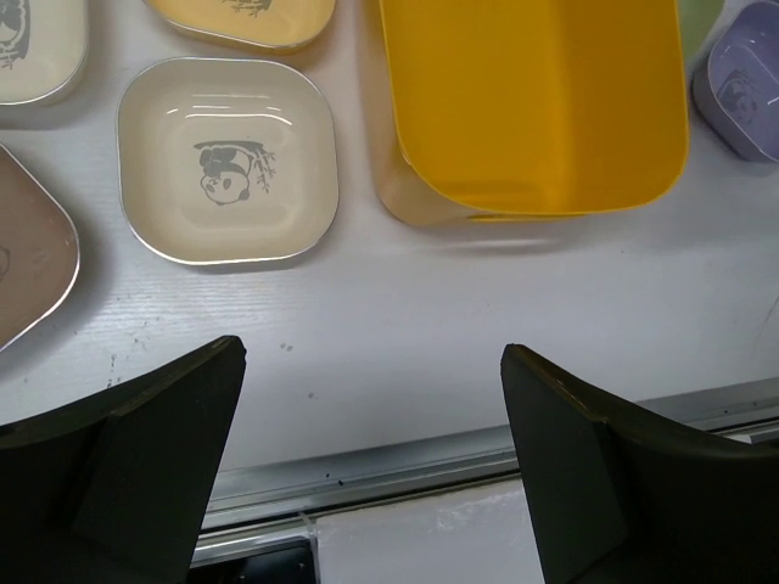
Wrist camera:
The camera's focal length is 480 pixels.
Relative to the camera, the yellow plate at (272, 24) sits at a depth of 371 millimeters.
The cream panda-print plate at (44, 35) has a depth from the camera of 333 millimeters.
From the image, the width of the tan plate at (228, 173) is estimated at 155 millimeters.
